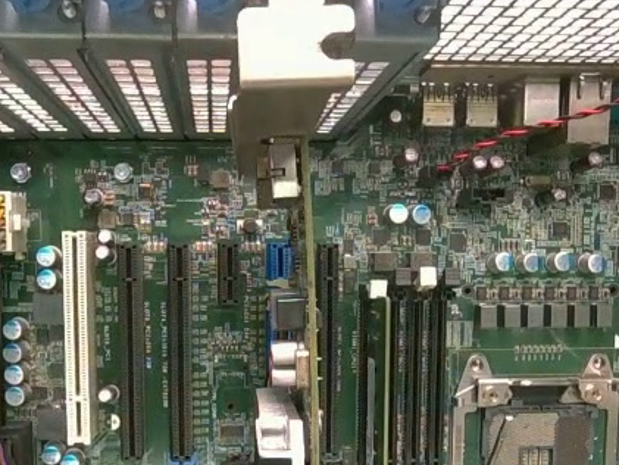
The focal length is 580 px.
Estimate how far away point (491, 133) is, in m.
0.24
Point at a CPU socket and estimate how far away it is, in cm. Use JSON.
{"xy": [538, 459], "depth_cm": 25.6}
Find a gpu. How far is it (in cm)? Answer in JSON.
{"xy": [283, 443], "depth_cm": 13.9}
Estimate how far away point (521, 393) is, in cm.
25.3
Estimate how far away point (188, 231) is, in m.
0.24
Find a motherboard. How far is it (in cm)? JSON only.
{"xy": [177, 209], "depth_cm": 24.2}
